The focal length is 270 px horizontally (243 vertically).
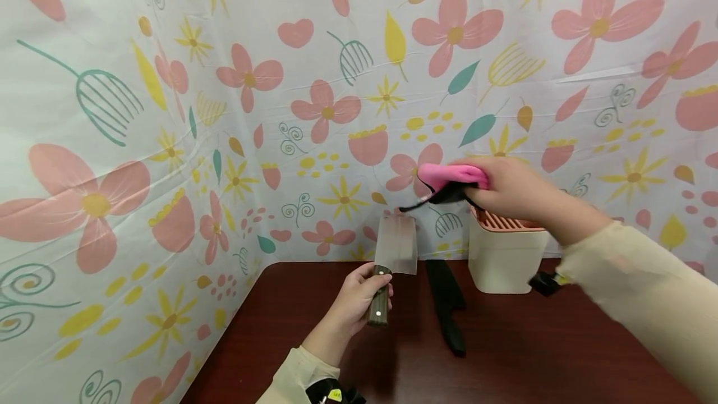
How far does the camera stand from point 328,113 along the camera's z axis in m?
0.577

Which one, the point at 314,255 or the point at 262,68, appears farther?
the point at 314,255

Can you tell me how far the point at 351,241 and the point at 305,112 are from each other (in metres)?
0.397

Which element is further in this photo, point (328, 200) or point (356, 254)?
point (356, 254)

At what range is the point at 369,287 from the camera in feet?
1.373

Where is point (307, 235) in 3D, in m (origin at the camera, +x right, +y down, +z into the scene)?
(-0.119, 0.105, 0.768)

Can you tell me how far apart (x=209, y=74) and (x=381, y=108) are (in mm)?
366

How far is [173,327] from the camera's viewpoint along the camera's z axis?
416 mm

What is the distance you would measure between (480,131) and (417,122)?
0.131m

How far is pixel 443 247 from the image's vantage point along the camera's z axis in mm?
732

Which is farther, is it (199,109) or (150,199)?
(199,109)

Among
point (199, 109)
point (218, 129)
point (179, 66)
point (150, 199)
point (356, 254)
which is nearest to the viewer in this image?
point (150, 199)

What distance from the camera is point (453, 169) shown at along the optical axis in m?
0.369

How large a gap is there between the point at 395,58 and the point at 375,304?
480 millimetres

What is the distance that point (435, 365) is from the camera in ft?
1.594

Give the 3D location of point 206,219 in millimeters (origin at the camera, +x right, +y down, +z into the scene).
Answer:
(-263, 34, 493)

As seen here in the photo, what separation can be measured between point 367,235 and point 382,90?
0.412 meters

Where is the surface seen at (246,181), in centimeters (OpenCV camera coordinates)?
(-26.8, -6.1, 69.3)

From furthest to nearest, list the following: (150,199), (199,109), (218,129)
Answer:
(218,129)
(199,109)
(150,199)

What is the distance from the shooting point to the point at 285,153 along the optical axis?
25.08 inches

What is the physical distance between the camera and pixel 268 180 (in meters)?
0.686

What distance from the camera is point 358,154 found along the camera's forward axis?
60.7 cm

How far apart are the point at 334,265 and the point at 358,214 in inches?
12.35
